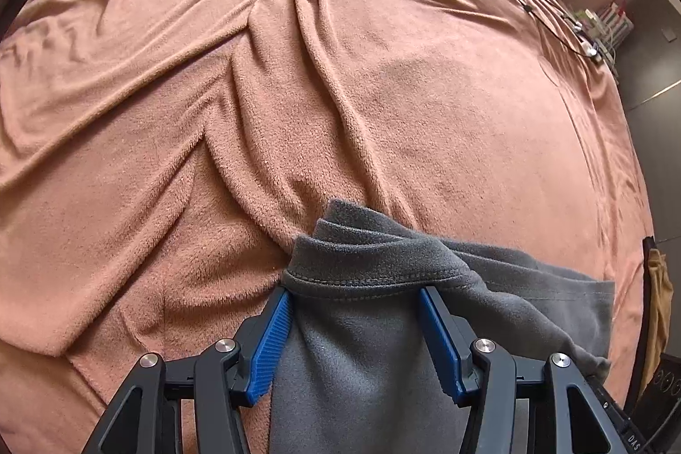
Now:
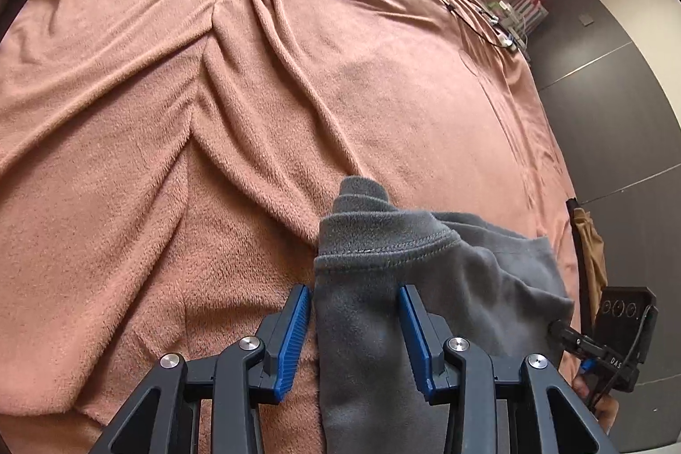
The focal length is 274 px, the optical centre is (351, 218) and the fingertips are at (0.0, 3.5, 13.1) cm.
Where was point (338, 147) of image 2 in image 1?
[357, 156]
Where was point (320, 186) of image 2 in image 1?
[326, 198]
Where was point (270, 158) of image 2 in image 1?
[273, 165]
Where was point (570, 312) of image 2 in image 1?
[604, 373]
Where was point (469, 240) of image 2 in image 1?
[501, 282]
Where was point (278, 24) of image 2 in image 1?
[319, 20]
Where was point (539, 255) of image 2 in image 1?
[595, 303]
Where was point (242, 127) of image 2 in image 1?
[251, 131]
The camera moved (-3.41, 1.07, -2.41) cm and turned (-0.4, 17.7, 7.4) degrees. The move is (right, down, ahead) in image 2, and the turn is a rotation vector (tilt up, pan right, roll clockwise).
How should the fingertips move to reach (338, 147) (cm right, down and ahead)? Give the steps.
Match in image 1: (357, 156)
Lens distortion: small
Without the rotation = (357, 156) rotated by (0.4, -17.7, -7.4) degrees = (262, 156)
Parallax in x = 262 − 338 = -76 px
Pixels from centre = 262 − 351 = -89 px
Depth = (focal length × move right − pixels from centre × move ahead) / parallax = (274 × (-3.41) − (-89) × (-2.41)) / (-76) = (-934.34 − 214.49) / (-76) = -1148.83 / (-76) = 15.1 cm
Right of the camera = (x − centre x) × depth / focal length = (338 − 351) × 15.1 / 274 = -0.7 cm
Down from the camera = (y − centre y) × depth / focal length = (147 − 218) × 15.1 / 274 = -3.9 cm
From the fingertips = (right, down, depth) − fingertips = (-0.7, -3.9, 15.1) − (0.0, 3.5, 13.1) = (-0.7, -7.4, 2.0) cm
Between the fingers? no
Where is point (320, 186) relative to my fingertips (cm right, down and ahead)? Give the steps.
Match in image 1: (326, 198)
Lens distortion: small
Without the rotation = (326, 198) rotated by (0.4, -17.7, -7.4) degrees = (233, 204)
Parallax in x = 233 − 320 = -87 px
Pixels from centre = 233 − 351 = -118 px
Depth = (focal length × move right − pixels from centre × move ahead) / parallax = (274 × (-3.41) − (-118) × (-2.41)) / (-87) = (-934.34 − 284.38) / (-87) = -1218.72 / (-87) = 14.0 cm
Right of the camera = (x − centre x) × depth / focal length = (320 − 351) × 14.0 / 274 = -1.6 cm
Down from the camera = (y − centre y) × depth / focal length = (186 − 218) × 14.0 / 274 = -1.6 cm
From the fingertips = (right, down, depth) − fingertips = (-1.6, -1.6, 14.0) − (0.0, 3.5, 13.1) = (-1.6, -5.1, 0.9) cm
Between the fingers? no
